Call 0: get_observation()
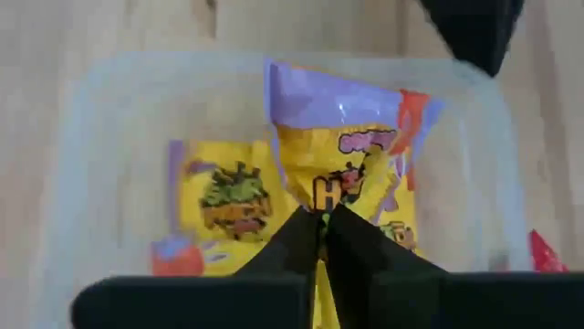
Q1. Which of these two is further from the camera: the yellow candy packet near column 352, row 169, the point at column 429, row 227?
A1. point at column 429, row 227

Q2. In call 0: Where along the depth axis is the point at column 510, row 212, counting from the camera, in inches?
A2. 7.1

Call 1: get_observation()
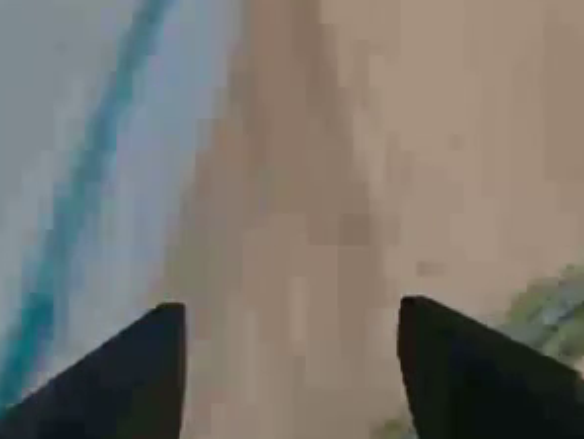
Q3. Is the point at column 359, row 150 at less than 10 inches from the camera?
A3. yes

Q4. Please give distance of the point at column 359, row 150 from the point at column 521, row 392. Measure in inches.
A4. 5.0

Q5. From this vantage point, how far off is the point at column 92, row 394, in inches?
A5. 2.7

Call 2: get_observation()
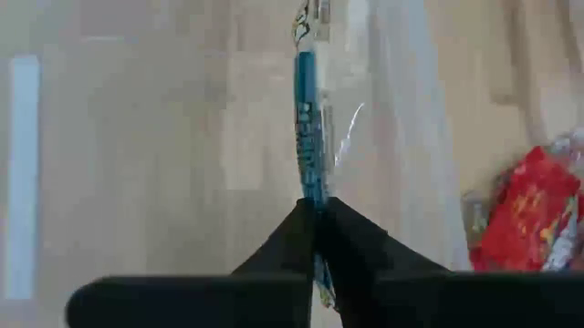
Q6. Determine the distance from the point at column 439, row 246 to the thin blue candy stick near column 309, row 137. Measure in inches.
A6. 5.2

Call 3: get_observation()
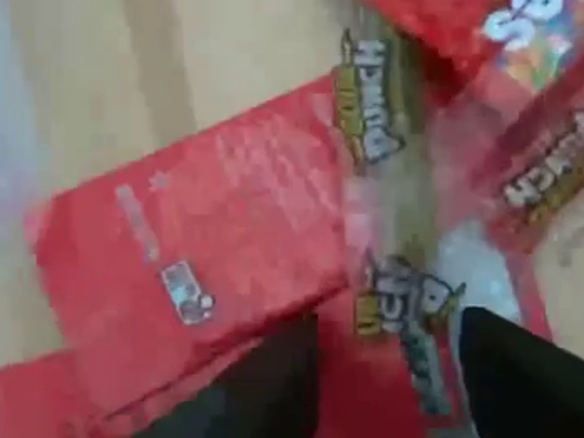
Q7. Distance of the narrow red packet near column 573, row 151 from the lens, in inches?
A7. 4.2

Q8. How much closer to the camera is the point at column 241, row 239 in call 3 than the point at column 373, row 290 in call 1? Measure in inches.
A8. 2.8

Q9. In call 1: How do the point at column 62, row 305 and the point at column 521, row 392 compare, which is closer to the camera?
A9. point at column 521, row 392

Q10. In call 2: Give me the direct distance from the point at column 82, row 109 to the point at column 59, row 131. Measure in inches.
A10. 0.6

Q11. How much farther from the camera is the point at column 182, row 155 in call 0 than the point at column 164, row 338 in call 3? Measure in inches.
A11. 2.5

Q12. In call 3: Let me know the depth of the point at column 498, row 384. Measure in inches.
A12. 3.3

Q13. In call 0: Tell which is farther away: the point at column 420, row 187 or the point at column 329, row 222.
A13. point at column 420, row 187

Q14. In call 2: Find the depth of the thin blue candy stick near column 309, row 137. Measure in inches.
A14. 3.8

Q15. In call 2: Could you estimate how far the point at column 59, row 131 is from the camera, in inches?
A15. 5.8

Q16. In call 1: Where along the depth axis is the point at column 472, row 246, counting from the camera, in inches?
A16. 7.1

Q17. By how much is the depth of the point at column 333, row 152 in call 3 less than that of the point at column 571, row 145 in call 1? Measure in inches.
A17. 3.1

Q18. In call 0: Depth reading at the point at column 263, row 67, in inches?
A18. 7.3

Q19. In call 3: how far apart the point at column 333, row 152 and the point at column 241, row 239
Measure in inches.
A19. 1.0

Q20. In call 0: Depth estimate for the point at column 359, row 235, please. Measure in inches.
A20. 3.0

